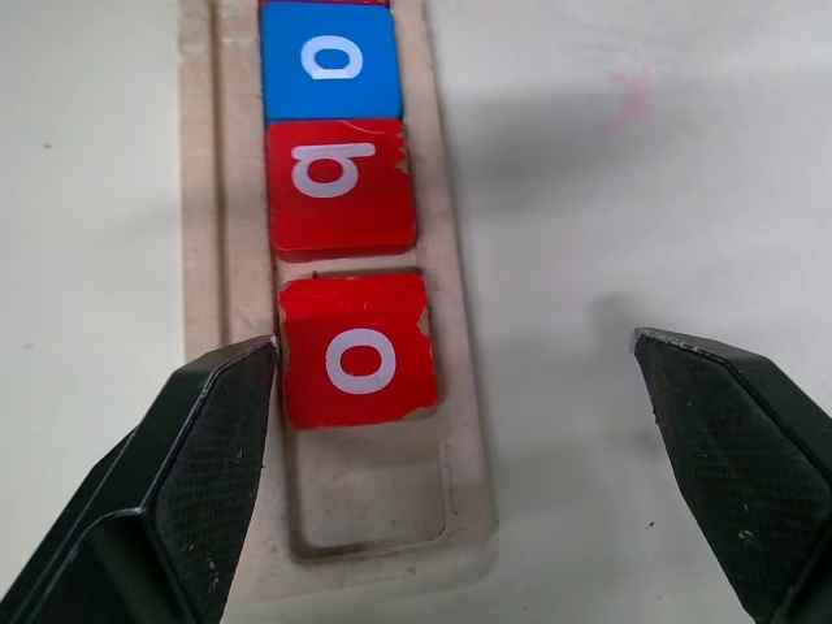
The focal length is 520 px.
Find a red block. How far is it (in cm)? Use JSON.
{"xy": [356, 338], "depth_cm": 11.1}
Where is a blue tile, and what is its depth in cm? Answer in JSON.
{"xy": [330, 65], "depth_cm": 12.6}
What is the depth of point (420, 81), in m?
0.134
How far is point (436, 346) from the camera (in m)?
0.118
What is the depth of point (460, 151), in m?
0.135
